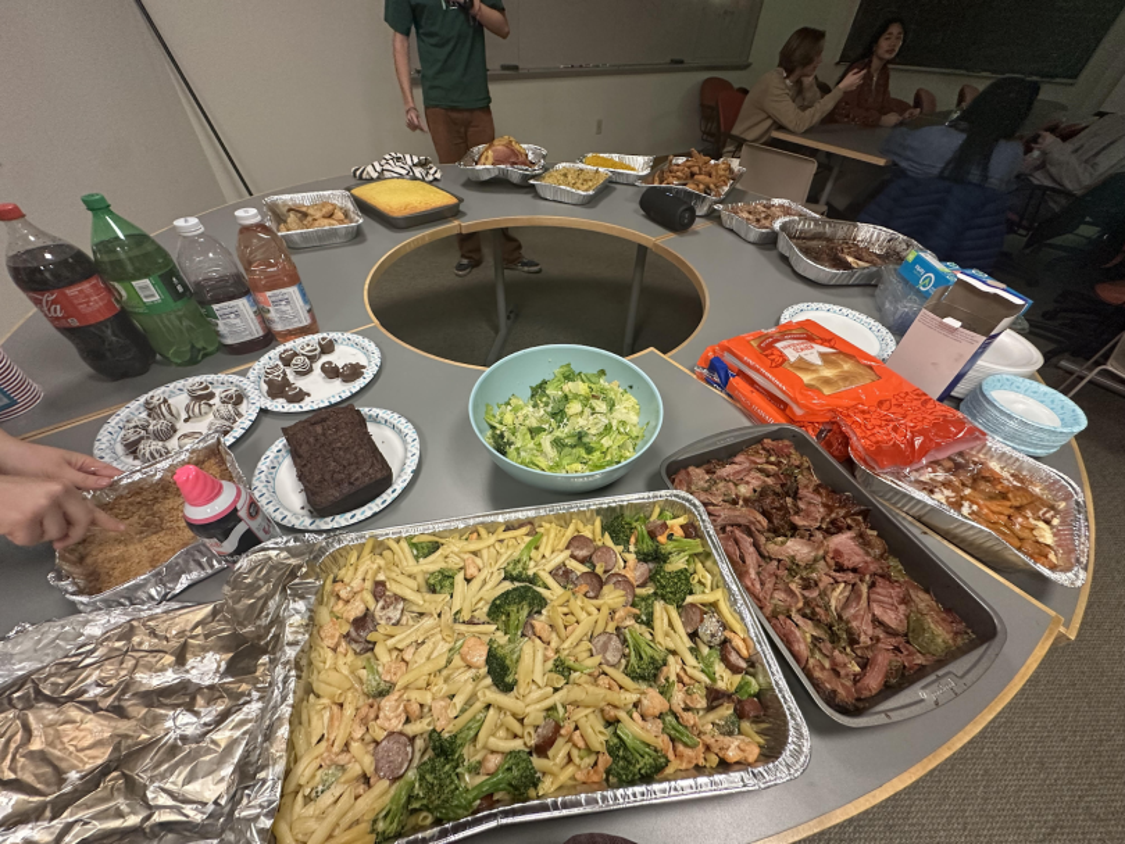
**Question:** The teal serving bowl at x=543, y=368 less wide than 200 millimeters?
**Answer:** nope

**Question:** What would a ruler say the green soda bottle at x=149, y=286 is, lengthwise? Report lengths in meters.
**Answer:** 0.270 meters

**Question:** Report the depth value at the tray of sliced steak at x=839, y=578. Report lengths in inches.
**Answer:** 22.4 inches

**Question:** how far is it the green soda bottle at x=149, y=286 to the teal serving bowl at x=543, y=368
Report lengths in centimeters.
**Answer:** 53.0 centimeters

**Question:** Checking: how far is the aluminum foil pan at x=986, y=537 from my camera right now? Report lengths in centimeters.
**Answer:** 59.8 centimeters

